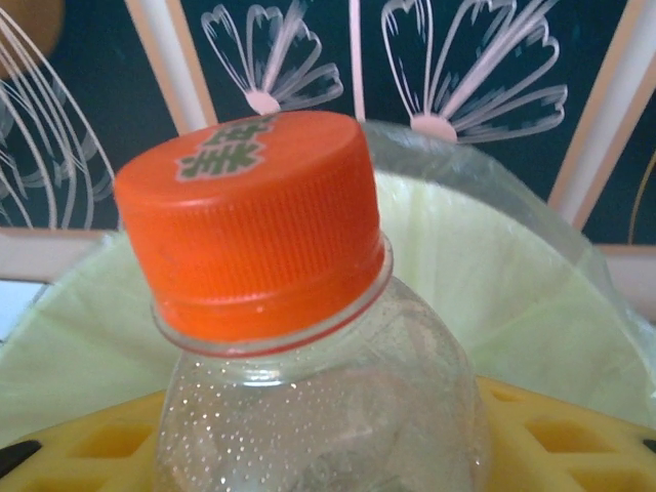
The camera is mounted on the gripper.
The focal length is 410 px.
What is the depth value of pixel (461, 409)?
Approx. 7 cm
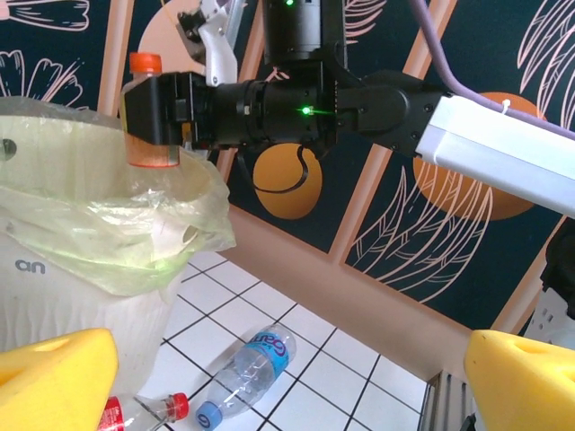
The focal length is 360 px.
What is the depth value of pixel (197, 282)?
Approx. 74 cm
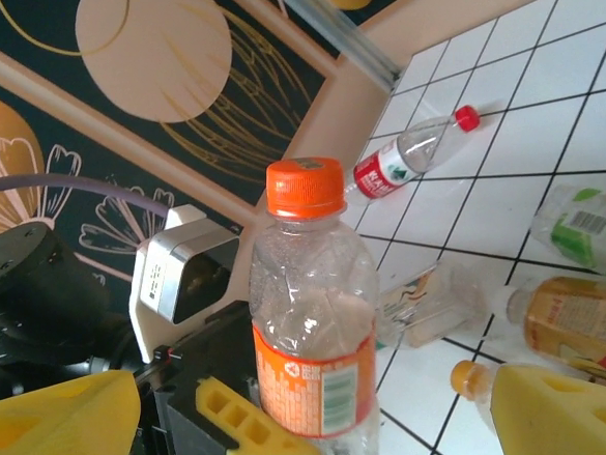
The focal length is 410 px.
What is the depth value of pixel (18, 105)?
Approx. 61 cm
